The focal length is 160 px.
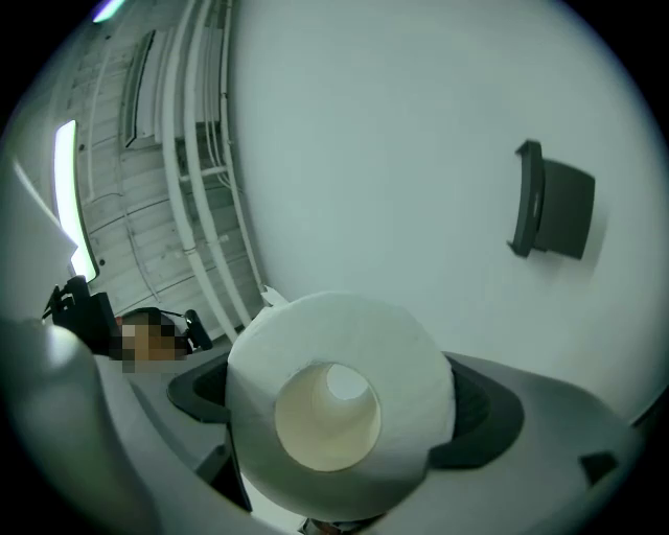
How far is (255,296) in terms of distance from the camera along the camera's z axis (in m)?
1.76

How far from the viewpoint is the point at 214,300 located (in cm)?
109.1

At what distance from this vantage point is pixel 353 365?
6.3 cm

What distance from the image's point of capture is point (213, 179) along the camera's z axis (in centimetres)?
116.5

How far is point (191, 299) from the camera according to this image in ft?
4.08

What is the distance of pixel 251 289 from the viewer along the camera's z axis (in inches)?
67.50

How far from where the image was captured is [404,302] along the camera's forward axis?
1.732ft
